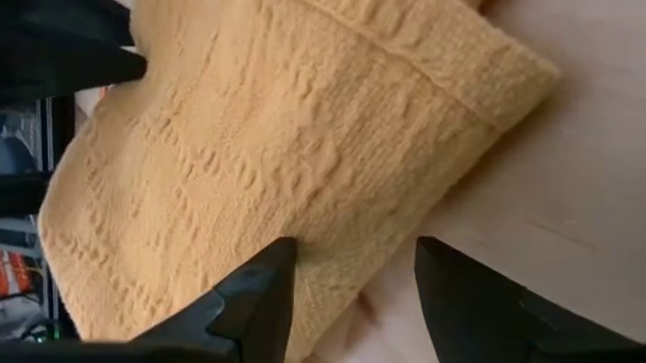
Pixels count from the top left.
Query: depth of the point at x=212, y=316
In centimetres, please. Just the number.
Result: 6.2
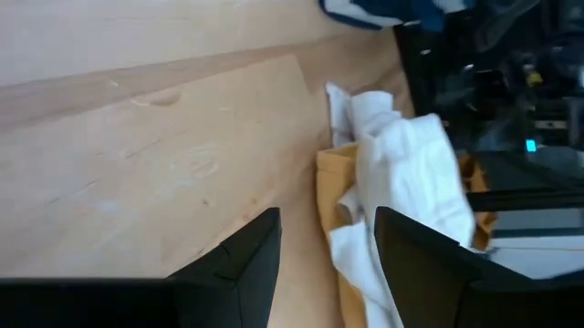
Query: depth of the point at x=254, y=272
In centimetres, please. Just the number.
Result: 6.4
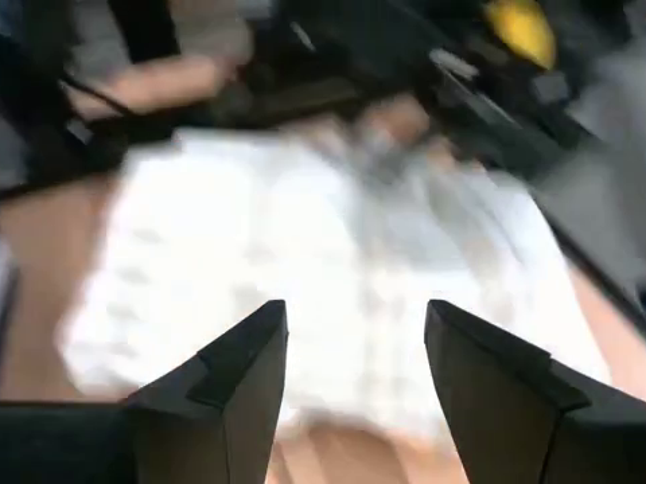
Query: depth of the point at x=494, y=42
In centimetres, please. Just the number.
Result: 20.8
